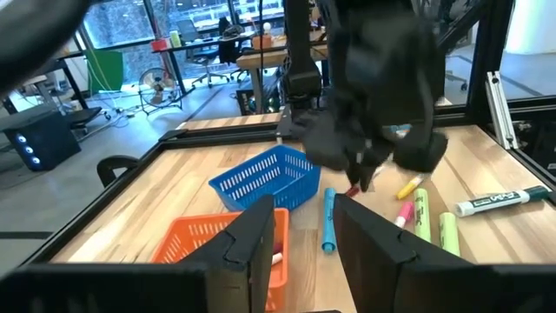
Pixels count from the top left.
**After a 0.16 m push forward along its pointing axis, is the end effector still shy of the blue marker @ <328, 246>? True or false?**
true

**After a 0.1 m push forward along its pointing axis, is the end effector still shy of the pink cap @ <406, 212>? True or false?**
true

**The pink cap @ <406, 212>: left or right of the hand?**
right

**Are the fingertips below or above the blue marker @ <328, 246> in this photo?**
above

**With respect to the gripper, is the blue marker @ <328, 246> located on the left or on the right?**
right

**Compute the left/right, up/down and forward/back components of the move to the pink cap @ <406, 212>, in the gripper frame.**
0.160 m to the right; 0.141 m down; 0.236 m forward

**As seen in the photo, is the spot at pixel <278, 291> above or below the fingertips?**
below

